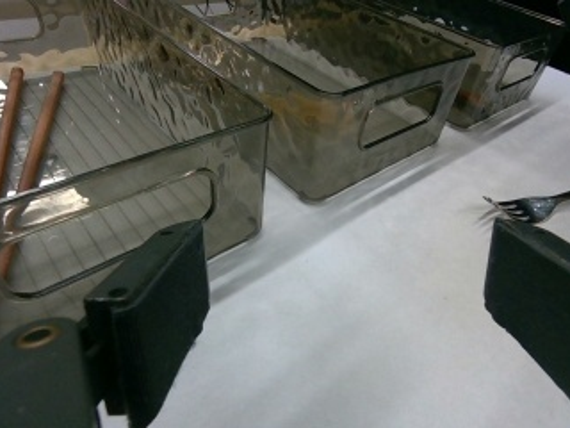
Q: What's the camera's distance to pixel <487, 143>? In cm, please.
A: approx. 32.8 centimeters
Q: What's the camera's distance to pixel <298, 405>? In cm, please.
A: approx. 15.8 centimeters
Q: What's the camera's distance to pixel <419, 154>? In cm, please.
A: approx. 30.5 centimeters
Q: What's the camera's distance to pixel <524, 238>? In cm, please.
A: approx. 8.1 centimeters
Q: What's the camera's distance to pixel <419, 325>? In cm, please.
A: approx. 18.9 centimeters
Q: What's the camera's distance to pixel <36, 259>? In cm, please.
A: approx. 20.2 centimeters
